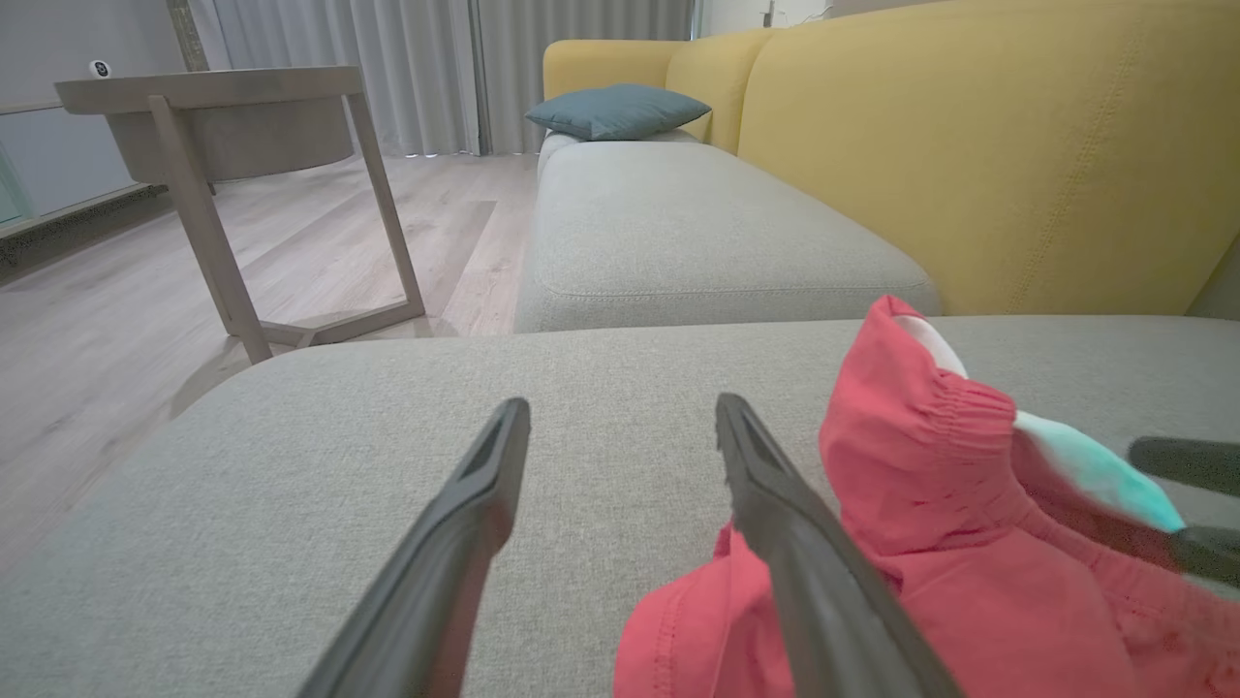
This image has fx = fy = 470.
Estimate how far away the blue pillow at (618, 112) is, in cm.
167.2
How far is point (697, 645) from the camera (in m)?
0.15
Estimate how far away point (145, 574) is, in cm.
20.9
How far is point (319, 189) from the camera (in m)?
2.46
